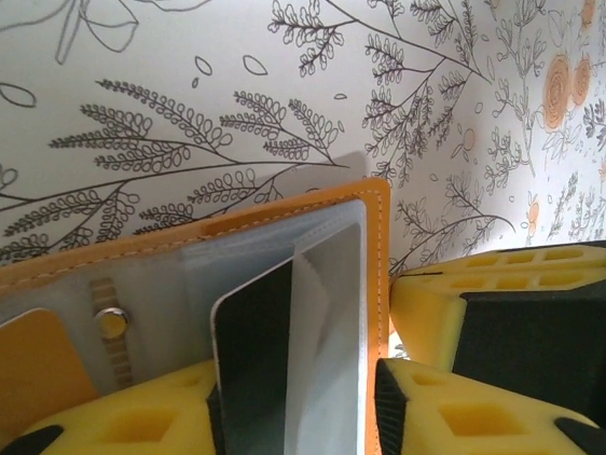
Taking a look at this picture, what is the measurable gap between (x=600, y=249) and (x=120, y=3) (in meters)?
0.14

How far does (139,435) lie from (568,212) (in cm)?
29.6

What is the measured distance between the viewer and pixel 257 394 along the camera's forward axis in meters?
0.09

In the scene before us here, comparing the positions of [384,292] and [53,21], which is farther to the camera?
[384,292]

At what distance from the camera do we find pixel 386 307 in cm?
13.5

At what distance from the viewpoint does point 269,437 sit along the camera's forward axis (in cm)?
10.0

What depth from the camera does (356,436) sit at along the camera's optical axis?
13.2cm

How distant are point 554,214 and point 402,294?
175mm

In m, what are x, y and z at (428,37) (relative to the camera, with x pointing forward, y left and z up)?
(0.138, -0.041, 0.063)

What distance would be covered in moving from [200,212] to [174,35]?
36mm

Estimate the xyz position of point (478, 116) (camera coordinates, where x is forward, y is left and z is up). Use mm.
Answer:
(171, -71, 45)

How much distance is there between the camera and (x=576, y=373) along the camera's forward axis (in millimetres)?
96

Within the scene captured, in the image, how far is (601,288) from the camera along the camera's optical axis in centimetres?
9.8

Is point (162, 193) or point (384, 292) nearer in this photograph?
point (162, 193)

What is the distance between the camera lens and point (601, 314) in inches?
3.59

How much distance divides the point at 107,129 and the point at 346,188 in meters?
0.06

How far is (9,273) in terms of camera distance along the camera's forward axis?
0.218 ft

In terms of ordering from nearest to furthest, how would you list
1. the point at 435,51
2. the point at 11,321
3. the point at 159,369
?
the point at 11,321
the point at 159,369
the point at 435,51

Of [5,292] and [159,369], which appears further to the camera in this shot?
[159,369]

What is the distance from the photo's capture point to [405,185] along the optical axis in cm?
14.4

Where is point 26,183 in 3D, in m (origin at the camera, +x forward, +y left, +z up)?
(0.069, 0.046, 0.007)

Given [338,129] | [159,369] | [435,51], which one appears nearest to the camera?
[159,369]
